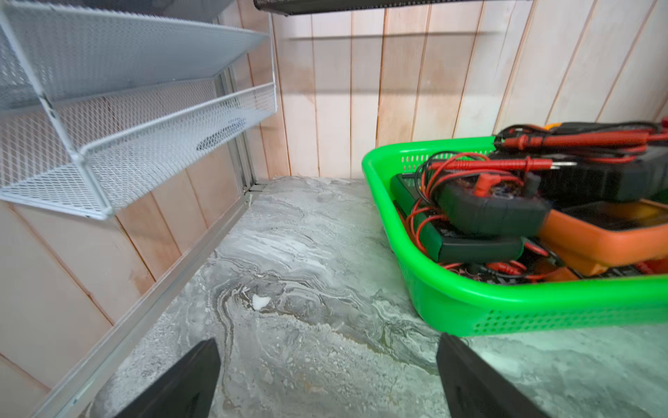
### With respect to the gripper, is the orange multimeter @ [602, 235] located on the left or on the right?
The orange multimeter @ [602, 235]? right.

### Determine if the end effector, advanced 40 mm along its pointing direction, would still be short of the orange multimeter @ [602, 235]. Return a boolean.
True

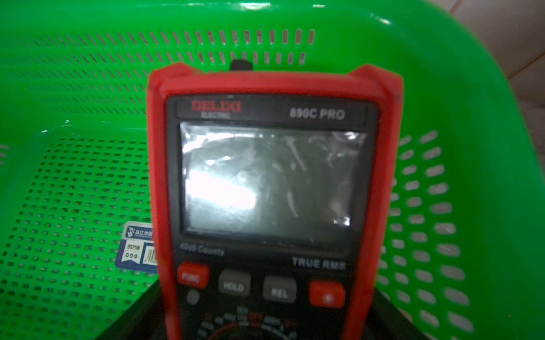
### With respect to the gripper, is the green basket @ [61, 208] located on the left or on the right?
The green basket? left.

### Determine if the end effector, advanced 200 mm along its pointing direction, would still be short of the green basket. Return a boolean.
False

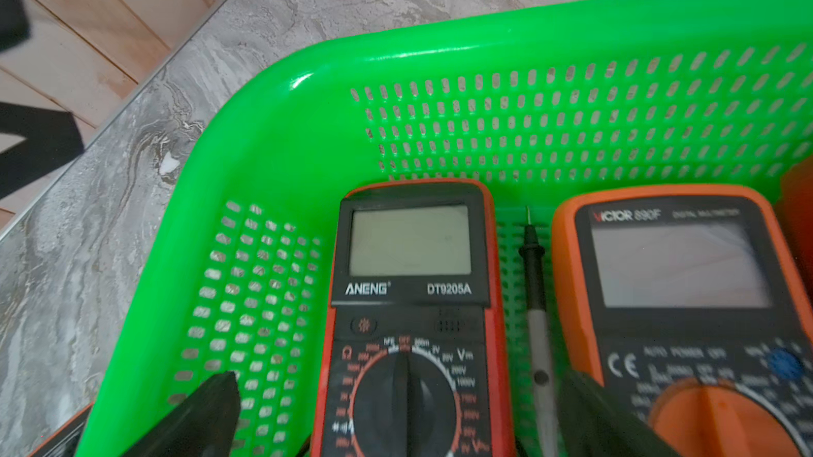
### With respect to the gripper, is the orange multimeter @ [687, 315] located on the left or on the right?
The orange multimeter @ [687, 315]? right.

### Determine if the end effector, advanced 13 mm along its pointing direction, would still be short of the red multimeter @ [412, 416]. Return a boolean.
True

